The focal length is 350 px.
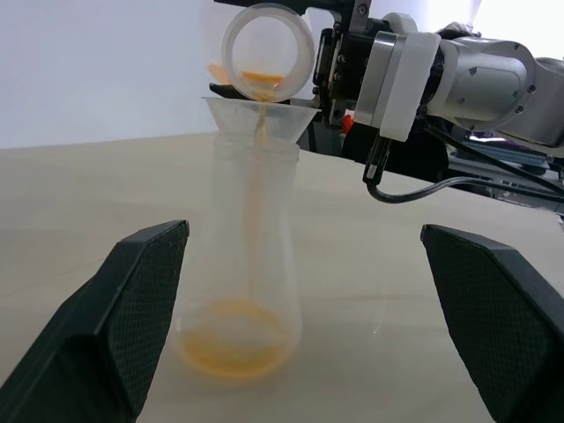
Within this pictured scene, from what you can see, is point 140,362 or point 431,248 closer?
point 140,362

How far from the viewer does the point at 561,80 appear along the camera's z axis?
217 mm

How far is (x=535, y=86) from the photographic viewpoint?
8.71 inches

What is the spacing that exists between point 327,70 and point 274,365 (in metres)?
0.19

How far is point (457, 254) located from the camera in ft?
0.27

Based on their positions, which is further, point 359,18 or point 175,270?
point 359,18

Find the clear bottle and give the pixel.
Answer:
(239,265)

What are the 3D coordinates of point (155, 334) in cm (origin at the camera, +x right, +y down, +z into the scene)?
(-2.8, 2.7, 7.6)

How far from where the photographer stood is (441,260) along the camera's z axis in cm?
9.0

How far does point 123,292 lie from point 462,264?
0.07 meters

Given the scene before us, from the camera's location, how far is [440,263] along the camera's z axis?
9.0cm

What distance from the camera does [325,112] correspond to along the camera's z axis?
214 millimetres

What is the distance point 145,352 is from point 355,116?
15.7cm

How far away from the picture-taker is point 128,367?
2.48 inches

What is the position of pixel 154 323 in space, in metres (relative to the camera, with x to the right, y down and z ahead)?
(-0.028, 0.024, 0.075)

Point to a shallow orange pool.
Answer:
[233, 338]

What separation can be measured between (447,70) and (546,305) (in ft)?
0.59

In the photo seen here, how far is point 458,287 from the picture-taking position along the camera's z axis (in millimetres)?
82

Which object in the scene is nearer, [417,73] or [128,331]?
[128,331]

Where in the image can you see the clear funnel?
(260, 119)
